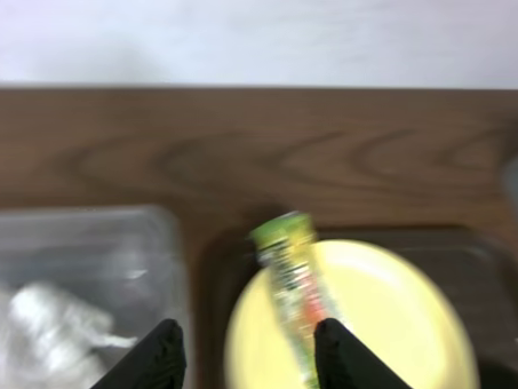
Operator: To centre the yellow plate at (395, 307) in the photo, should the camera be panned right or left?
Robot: Right.
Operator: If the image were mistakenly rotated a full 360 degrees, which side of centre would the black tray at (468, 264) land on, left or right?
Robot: Right.
